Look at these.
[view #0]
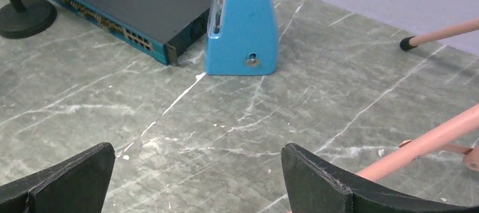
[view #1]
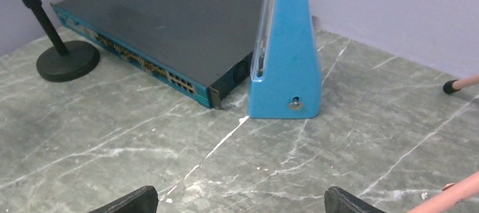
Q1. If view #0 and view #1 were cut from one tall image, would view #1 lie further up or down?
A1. up

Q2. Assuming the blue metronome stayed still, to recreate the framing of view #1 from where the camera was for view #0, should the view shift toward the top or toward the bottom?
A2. toward the top

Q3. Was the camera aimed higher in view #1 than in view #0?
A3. yes

